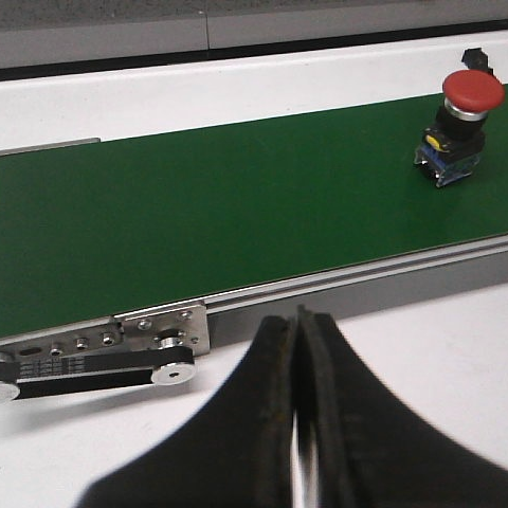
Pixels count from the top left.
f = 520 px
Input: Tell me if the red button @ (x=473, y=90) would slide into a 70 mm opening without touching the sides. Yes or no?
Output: yes
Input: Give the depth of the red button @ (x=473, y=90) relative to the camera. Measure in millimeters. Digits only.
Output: 326
